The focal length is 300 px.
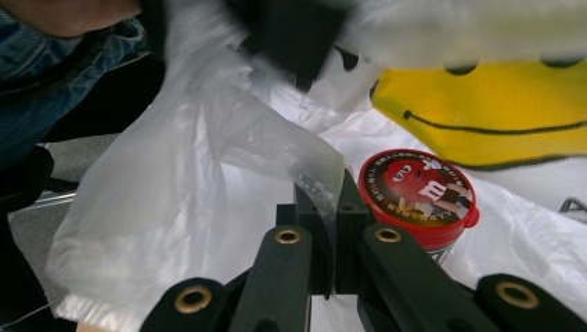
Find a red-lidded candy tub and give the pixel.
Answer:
[418,198]

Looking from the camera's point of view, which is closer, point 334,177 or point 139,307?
point 334,177

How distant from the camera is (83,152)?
127.8 cm

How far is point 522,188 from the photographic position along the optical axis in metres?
0.26

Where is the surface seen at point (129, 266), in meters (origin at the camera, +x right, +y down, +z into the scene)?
(-0.112, 0.069, 0.205)

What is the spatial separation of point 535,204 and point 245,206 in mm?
241

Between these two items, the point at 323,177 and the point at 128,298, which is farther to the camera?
the point at 128,298

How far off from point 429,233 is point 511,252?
0.436 ft

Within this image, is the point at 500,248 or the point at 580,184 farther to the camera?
the point at 580,184

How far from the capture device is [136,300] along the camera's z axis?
195 millimetres

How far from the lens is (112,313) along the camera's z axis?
0.19m

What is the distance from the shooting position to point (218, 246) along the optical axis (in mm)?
227

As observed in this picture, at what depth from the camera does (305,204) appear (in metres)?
0.09

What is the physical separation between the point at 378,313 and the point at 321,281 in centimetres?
1.8

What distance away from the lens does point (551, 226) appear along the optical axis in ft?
0.75

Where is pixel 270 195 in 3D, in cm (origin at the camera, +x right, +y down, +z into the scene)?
(-1.9, 2.6, 26.3)

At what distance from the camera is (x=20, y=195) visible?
0.872 feet

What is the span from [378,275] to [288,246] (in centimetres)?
2.1
